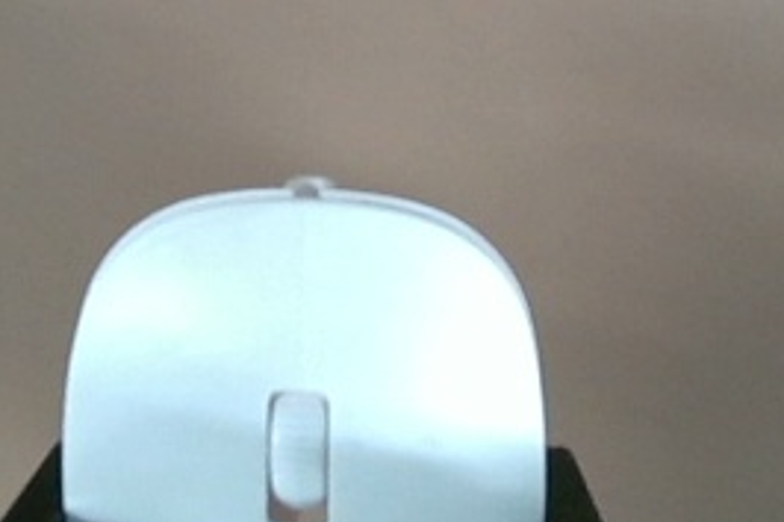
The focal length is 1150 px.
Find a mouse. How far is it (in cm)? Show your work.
Pixel: (305, 402)
Opposite edges: (63, 489), (543, 489)
Size in the image = 543 - 63 = 480 px
True size ≈ 5.4 cm
Distance = focal length · true size / size in the image = 1150 · 5.4 / 480 = 12.9 cm
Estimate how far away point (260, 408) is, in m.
0.125
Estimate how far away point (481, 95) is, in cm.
25.4
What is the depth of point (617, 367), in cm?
26.6
